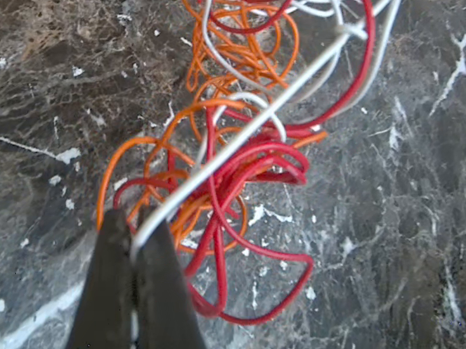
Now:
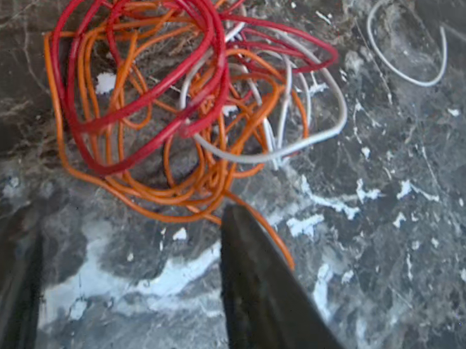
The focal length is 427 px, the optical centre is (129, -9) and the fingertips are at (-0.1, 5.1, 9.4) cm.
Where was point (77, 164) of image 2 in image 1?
out of view
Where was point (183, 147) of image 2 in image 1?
[11, 207]
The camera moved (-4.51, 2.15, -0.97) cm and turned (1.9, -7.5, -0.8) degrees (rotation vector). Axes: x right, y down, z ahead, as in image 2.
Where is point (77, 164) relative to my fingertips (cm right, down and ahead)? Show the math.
Match in image 1: out of view, so can't triangulate
Depth ≈ 14.9 cm
Right of the camera ≈ -1.8 cm
Down from the camera ≈ 5.7 cm
From the fingertips = (right, down, depth) − fingertips = (-1.8, 5.7, 14.9) − (-0.1, 5.1, 9.4) = (-1.7, 0.6, 5.5) cm
If I closed now, would that point be between the fingertips? no
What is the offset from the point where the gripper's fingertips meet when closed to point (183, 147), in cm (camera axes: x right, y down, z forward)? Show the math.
Match in image 1: (11, 207)
Lens distortion: small
With the camera's turn undone = (11, 207) rotated by (-1.9, 7.5, 0.8) degrees = (65, 218)
Shift in x = 65 − 183 = -118 px
Pixels from centre = 65 − 129 = -64 px
Depth = (focal length × move right − pixels from centre × move ahead) ÷ shift = (427 × (-4.51) − (-64) × (-0.97)) ÷ (-118) = (-1925.77 − 62.08) ÷ (-118) = -1987.85 ÷ (-118) = 16.8 cm
Right of the camera ≈ 2.1 cm
Down from the camera ≈ 5.8 cm
From the fingertips = (right, down, depth) − fingertips = (2.1, 5.8, 16.8) − (-0.1, 5.1, 9.4) = (2.2, 0.7, 7.4) cm
If I closed now, would that point be between the fingertips? no
